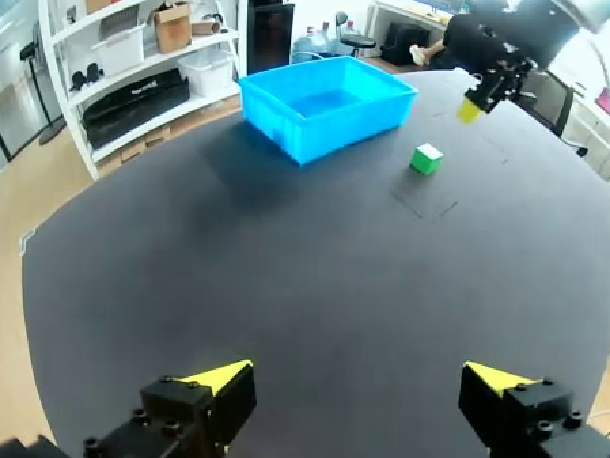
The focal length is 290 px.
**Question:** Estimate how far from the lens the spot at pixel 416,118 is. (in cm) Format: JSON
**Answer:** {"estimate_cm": 46.7}

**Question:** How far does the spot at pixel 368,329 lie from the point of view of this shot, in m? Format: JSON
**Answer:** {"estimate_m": 0.236}

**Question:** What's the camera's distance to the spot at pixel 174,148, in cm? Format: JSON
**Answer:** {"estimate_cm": 39.2}

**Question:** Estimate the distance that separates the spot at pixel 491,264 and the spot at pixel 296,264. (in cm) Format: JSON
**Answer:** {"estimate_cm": 22.3}

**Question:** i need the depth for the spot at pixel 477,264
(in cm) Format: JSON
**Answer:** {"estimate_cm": 27.9}

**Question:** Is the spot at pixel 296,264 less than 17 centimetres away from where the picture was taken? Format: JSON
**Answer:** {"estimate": false}

